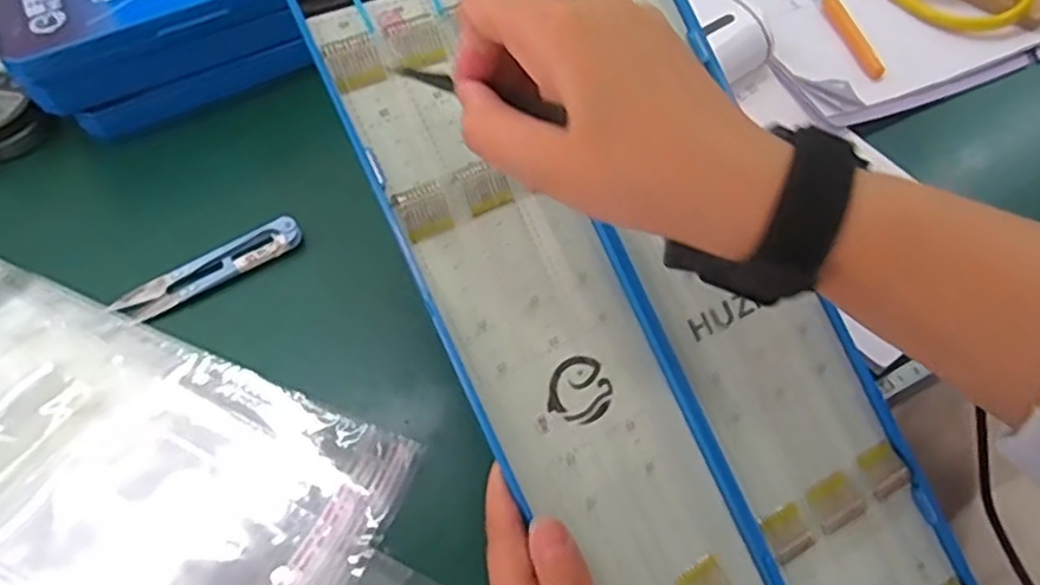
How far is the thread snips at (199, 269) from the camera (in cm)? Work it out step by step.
Endpoints: (120, 313), (300, 226)
Physical size ≈ 10.8 cm
Size in the image = √((300 - 120)² + (313 - 226)²) = 200 px
Focal length ≈ 750 px
Distance from the camera = focal length × physical size / size in the image = 750 × 10.8 / 200 = 40.5 cm
